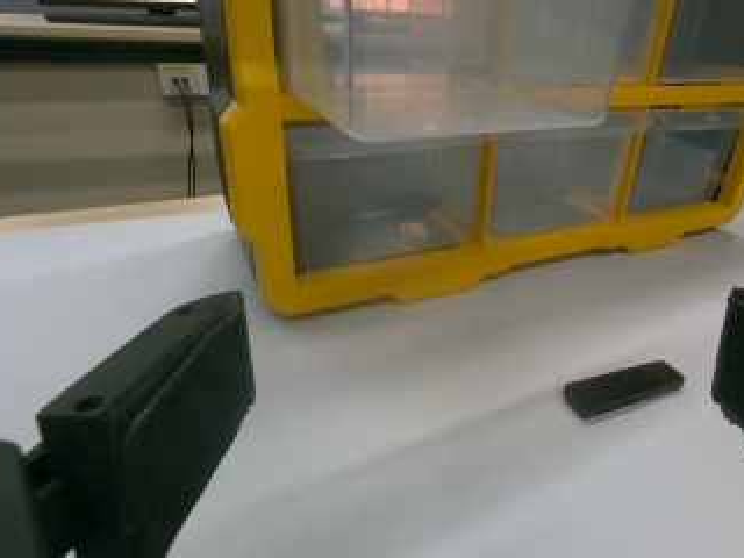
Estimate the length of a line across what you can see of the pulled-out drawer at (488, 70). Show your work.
Physical size ≈ 13.7 cm
Endpoints: (284, 70), (617, 70)
Size in pixels = 617 − 284 = 333 px
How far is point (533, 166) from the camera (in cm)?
32.0
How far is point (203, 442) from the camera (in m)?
0.075
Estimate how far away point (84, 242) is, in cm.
34.4
